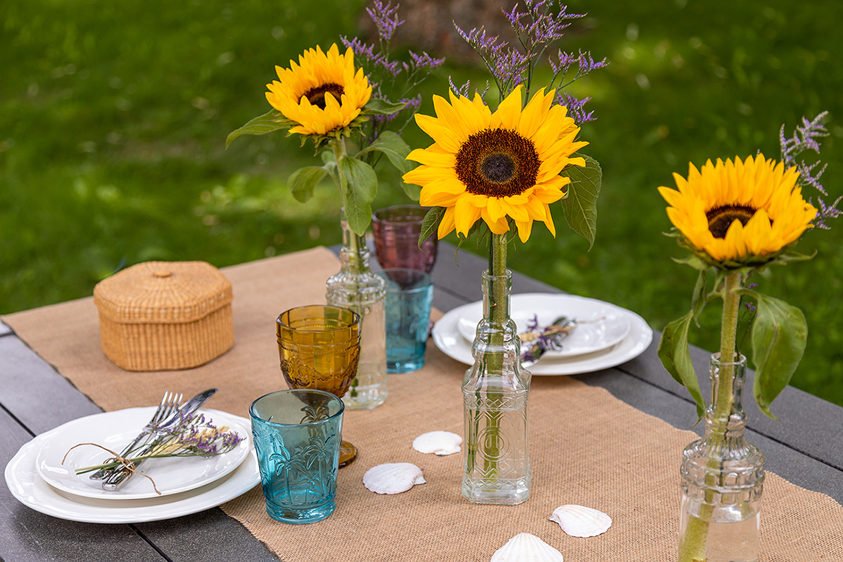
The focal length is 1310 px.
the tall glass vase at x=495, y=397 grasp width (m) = 0.06
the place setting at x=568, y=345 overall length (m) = 0.28
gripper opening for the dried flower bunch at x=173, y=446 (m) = 0.07
